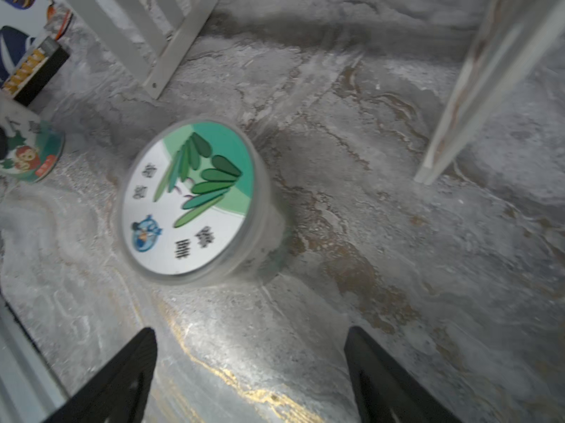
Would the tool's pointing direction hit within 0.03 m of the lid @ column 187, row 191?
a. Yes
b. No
b
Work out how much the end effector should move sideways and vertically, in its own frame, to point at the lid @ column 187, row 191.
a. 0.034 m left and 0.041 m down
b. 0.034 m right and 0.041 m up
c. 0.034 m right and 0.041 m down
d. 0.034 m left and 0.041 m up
d
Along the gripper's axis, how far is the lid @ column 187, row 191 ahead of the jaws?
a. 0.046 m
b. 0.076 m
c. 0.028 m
a
